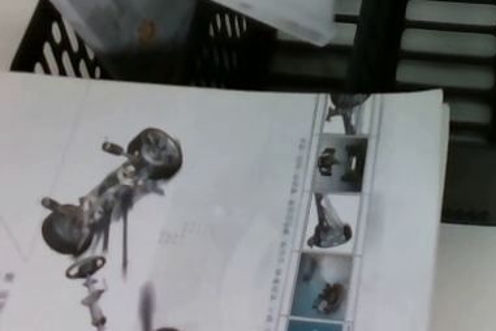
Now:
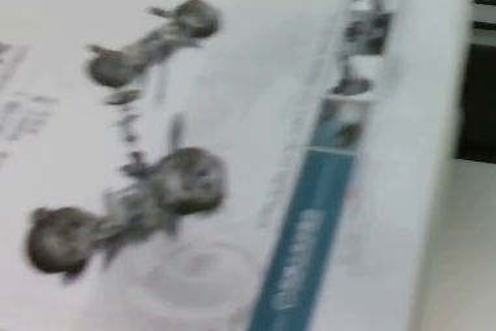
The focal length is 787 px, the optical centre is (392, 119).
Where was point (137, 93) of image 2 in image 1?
[99, 260]
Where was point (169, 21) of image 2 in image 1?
[125, 160]
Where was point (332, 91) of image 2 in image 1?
[310, 242]
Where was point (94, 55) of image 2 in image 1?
[48, 212]
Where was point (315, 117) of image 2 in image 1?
[295, 278]
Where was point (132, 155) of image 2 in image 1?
out of view
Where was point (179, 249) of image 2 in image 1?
out of view
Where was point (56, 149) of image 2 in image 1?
out of view
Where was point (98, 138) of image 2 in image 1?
[64, 323]
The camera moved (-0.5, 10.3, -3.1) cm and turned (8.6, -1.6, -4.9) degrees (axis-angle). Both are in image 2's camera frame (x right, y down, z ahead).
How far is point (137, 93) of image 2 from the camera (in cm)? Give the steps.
Same point in image 1: (99, 260)
Lens distortion: small
Corrected for the turn = (99, 260) rotated by (-8.6, 1.6, 4.9) degrees = (97, 358)
Shift in y = 358 - 93 = 265 px
Pixels from centre = 358 - 119 = 239 px
Depth = (focal length × move down - pixels from centre × move ahead) / shift = (787 × 10.3 - 239 × (-3.1)) / 265 = (8106.1 - (-740.9)) / 265 = 8847 / 265 = 33.4 cm
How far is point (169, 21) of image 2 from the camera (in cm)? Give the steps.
Same point in image 1: (125, 160)
Lens distortion: small
Corrected for the turn = (125, 160) rotated by (-8.6, 1.6, 4.9) degrees = (137, 257)
Shift in y = 257 - 21 = 236 px
Pixels from centre = 257 - 119 = 138 px
Depth = (focal length × move down - pixels from centre × move ahead) / shift = (787 × 10.3 - 138 × (-3.1)) / 236 = (8106.1 - (-427.8)) / 236 = 8533.9 / 236 = 36.2 cm
